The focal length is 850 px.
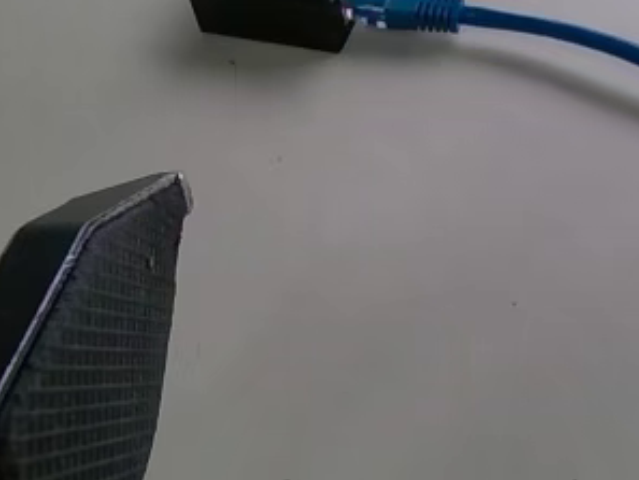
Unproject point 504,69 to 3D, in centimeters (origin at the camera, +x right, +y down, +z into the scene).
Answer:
(4.8, -4.4, 21.6)

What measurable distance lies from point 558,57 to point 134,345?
0.164 metres

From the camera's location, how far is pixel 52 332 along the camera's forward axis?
0.226 feet

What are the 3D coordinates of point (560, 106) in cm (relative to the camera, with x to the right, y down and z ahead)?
(6.0, -3.3, 20.4)

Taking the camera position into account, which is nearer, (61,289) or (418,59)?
(61,289)

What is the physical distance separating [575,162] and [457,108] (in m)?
0.034

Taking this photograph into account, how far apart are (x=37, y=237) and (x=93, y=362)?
0.012 meters

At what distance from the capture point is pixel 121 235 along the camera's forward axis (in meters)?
0.083

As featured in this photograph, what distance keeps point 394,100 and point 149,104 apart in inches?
2.63

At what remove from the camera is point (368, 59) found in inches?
8.94

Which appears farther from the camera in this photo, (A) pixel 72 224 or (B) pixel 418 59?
(B) pixel 418 59

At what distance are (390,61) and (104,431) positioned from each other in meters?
0.166

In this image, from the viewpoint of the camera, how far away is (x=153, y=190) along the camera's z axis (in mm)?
93

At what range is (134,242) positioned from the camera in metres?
0.087

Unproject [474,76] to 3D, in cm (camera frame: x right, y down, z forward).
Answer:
(4.0, -4.2, 21.6)

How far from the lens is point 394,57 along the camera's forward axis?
226 millimetres

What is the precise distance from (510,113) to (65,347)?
157mm

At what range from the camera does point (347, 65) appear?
0.744 feet

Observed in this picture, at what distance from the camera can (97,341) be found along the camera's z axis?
0.076 metres

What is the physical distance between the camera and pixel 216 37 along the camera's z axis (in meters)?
0.245
